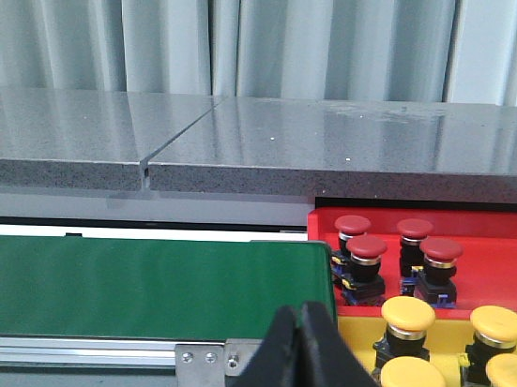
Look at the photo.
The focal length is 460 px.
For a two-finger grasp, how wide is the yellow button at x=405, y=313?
I'd say 1.5 inches.

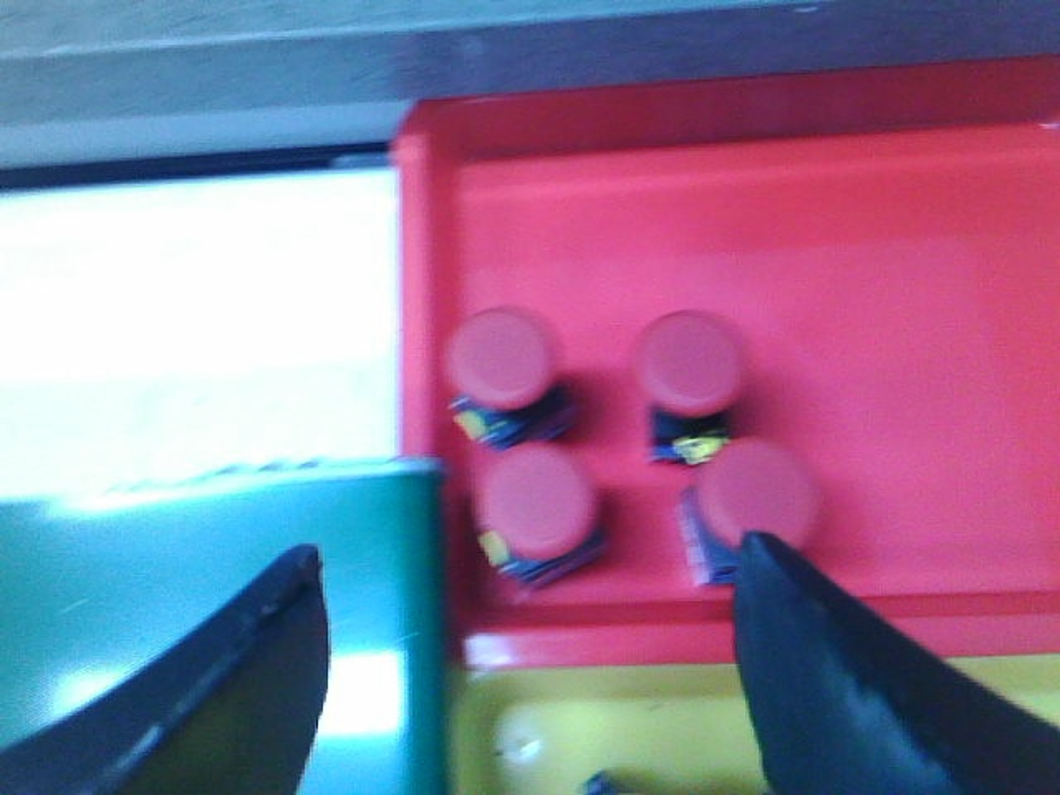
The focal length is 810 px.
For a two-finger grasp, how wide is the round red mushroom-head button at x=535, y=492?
I'd say 1.5 inches.

